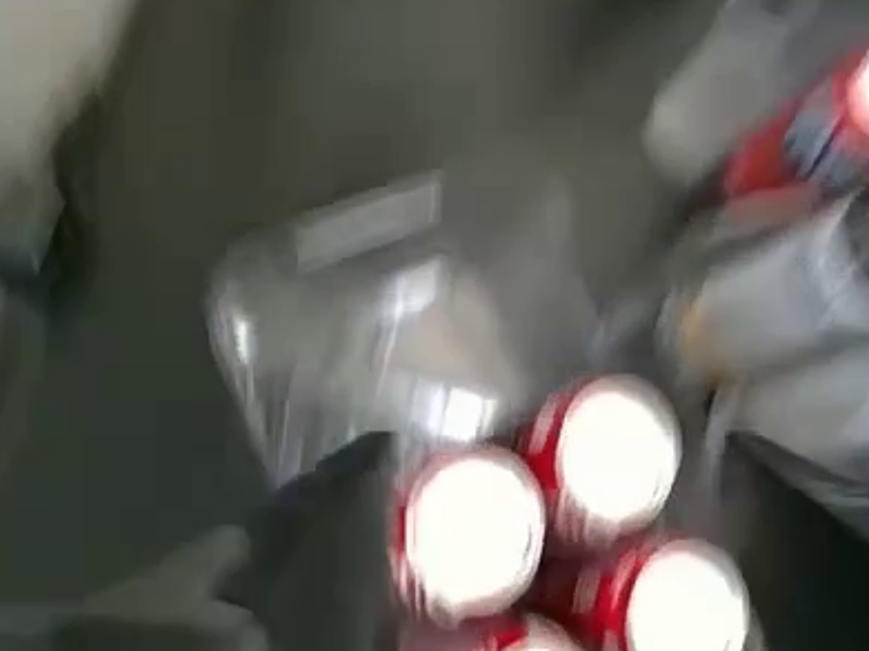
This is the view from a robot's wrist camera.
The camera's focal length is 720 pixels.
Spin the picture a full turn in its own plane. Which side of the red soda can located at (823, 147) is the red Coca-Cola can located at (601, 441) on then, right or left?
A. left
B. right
A

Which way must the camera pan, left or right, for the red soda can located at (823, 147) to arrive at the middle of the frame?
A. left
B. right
B

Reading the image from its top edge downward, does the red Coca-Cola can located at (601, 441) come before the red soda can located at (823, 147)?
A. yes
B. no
B

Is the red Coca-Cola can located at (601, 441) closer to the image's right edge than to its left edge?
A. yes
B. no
A

